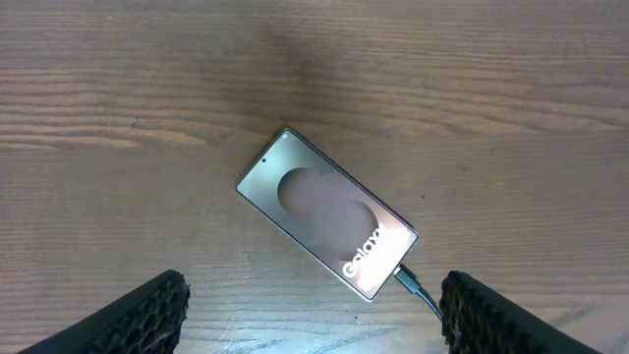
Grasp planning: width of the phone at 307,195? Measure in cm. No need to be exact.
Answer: 8
